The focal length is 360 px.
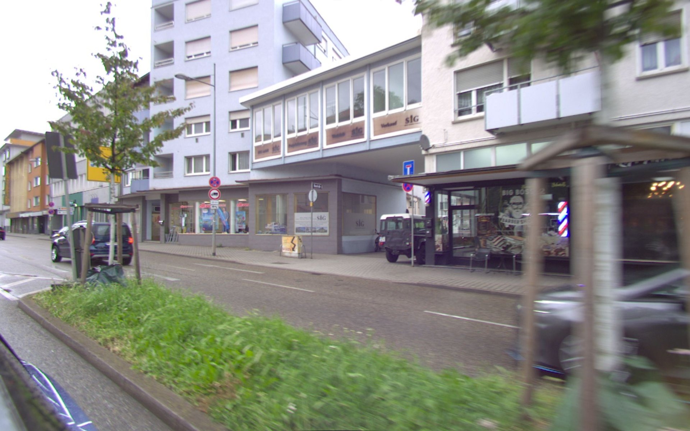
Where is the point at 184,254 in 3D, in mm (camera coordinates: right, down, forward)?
(-9022, 2256, 20886)

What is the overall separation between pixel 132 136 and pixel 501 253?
36.2ft

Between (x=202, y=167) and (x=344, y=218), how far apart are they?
491 inches

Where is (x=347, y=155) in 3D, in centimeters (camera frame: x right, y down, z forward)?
(36, -276, 1729)

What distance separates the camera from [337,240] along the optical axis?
1954 cm

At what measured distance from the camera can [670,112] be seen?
371 inches

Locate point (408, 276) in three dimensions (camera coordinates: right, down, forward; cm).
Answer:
(225, 197, 1172)

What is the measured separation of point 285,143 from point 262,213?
527 cm

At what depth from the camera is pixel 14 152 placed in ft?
220

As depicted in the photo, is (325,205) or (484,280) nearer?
(484,280)

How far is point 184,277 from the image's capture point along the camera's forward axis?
11264 mm

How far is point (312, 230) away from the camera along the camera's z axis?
20.1m

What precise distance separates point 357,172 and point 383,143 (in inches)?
221

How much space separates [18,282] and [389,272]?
10.8 meters

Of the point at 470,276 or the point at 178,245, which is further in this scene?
the point at 178,245

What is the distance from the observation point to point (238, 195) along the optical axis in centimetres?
2423

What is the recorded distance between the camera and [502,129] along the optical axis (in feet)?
38.3

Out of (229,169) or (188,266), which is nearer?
(188,266)

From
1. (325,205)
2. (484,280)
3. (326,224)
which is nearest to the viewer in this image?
(484,280)

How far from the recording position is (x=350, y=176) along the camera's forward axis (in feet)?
67.8

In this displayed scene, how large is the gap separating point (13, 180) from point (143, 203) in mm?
52365

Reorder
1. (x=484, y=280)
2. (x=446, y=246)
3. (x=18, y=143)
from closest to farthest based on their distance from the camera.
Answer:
1. (x=484, y=280)
2. (x=446, y=246)
3. (x=18, y=143)

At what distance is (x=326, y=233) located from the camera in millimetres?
19817
